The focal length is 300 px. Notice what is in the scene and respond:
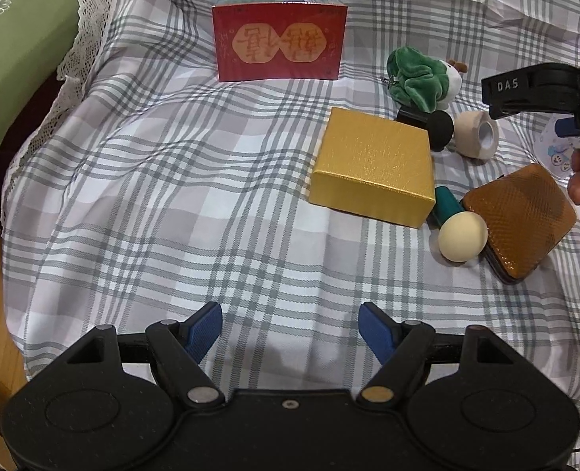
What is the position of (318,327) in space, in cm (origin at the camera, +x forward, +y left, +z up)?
(16.9, -1.7, -5.4)

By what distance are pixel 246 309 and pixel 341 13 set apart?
293 mm

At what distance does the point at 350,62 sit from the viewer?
1.095 feet

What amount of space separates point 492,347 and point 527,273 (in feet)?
0.508

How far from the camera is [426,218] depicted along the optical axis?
0.211 metres

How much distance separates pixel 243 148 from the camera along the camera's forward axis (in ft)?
0.815

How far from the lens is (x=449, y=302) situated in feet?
0.578

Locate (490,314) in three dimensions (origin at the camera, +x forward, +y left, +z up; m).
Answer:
(0.167, -0.141, -0.055)

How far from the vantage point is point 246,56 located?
0.911 ft

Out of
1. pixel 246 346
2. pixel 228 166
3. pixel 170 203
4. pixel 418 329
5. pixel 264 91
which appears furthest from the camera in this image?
pixel 264 91

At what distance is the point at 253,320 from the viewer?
0.170 metres

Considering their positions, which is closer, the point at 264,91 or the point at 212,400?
the point at 212,400

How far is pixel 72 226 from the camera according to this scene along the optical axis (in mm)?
186

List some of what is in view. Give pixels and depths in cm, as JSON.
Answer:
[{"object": "beige tape roll", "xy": [477, 134], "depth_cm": 21.6}, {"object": "red box", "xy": [278, 43], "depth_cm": 26.8}, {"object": "gold box", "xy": [372, 166], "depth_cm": 19.4}]

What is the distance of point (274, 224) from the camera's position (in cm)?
20.4

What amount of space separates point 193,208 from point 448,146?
0.248 meters

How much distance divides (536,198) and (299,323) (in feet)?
0.791
